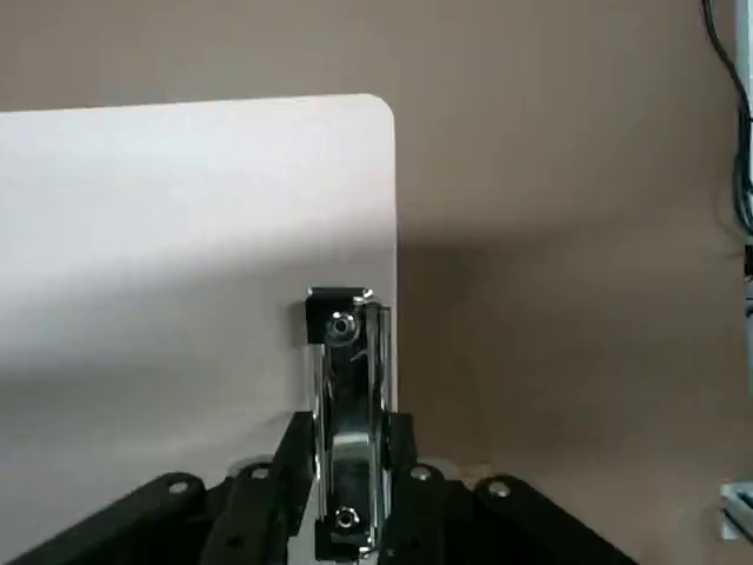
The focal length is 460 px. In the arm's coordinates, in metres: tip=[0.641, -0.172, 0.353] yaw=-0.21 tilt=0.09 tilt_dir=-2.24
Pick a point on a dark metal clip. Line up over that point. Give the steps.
Dark metal clip: at (344, 407)
Spot straight below the gripper: (354, 437)
Offset right in the picture ≈ -0.003 m
Offset up in the picture ≈ 0.014 m
Picture right, in the arm's axes = (cos(yaw), sin(yaw)) = (cos(-0.21), sin(-0.21)) = (0.978, -0.208)
Picture up, in the arm's axes = (-sin(yaw), cos(yaw)) = (0.208, 0.978)
Move = offset right · picture right + offset up · picture up = -0.003 · (0.978, -0.208) + 0.014 · (0.208, 0.978) = (0.000, 0.014) m
New position = tip + move = (0.641, -0.172) + (0.000, 0.014) = (0.641, -0.158) m
Length of the move = √(0.000² + 0.014²) = 0.014 m
Lined up before moving (within 0.02 m)? 0.014 < 0.02, so yes
